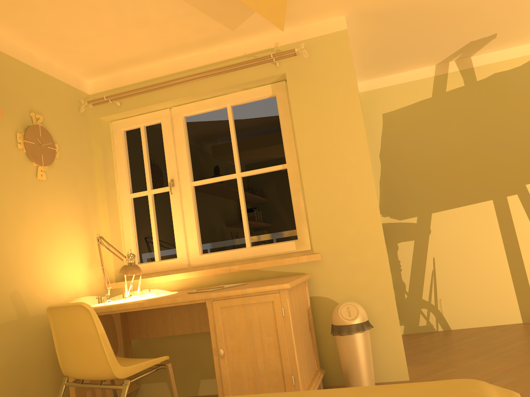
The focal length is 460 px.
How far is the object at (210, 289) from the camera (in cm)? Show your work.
Endpoints: (195, 291), (224, 286)
Physical size ≈ 17.4 cm
Apparent size = sqrt((224 - 195)^2 + (291 - 286)^2) = 29 px
Depth = focal length * physical size / apparent size = 460 * 17.4 / 29 = 276.0 cm
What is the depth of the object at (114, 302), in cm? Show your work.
Endpoints: (91, 306), (133, 299)
Physical size ≈ 26.6 cm
Apparent size = sqrt((133 - 91)^2 + (306 - 299)^2) = 43 px
Depth = focal length * physical size / apparent size = 460 * 26.6 / 43 = 284.6 cm
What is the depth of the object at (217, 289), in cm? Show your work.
Endpoints: (187, 292), (246, 283)
Physical size ≈ 35.7 cm
Apparent size = sqrt((246 - 187)^2 + (292 - 283)^2) = 60 px
Depth = focal length * physical size / apparent size = 460 * 35.7 / 60 = 273.7 cm
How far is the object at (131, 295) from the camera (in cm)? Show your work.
Endpoints: (122, 298), (157, 293)
Physical size ≈ 24.6 cm
Apparent size = sqrt((157 - 122)^2 + (298 - 293)^2) = 35 px
Depth = focal length * physical size / apparent size = 460 * 24.6 / 35 = 323.3 cm
